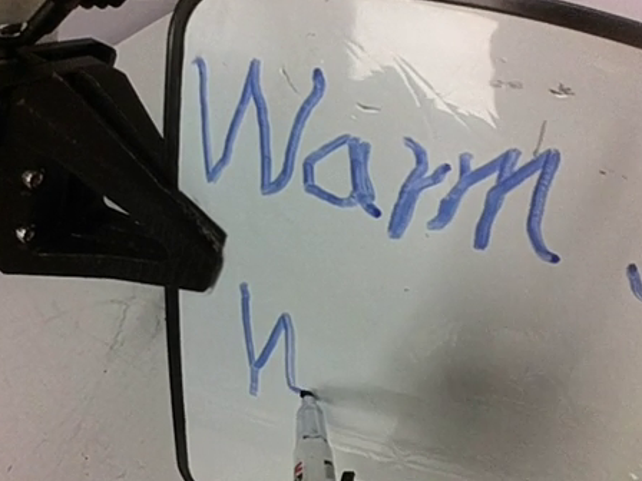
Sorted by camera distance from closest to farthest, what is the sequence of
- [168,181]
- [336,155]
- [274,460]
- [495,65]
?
[495,65] < [336,155] < [168,181] < [274,460]

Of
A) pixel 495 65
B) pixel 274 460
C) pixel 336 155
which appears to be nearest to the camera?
pixel 495 65

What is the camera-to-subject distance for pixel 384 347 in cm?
13.4

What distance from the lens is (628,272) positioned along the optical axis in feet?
0.328

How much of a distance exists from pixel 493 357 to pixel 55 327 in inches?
11.24

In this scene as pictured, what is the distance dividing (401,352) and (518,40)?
85mm

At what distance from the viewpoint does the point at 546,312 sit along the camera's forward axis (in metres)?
0.112

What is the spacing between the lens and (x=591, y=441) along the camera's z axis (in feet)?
0.384

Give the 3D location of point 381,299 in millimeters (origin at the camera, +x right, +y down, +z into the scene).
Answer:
(16, 16, 130)

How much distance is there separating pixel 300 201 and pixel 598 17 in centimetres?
8.6

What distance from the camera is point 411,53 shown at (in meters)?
0.105

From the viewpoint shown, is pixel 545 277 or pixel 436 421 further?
pixel 436 421

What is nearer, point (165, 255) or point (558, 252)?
point (558, 252)

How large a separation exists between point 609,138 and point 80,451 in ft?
0.937

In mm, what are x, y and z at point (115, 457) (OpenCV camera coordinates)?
(-113, 119, 238)

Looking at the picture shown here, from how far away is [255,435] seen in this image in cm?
16.8

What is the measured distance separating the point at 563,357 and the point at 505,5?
0.281 feet

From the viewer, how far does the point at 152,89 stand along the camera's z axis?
47.6 centimetres

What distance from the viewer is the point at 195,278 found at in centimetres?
14.7

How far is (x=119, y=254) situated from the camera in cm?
14.4

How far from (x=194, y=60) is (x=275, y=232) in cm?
5.3

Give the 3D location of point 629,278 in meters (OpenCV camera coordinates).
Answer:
(0.072, 0.008, 0.100)

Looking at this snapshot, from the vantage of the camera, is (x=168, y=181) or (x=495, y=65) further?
(x=168, y=181)
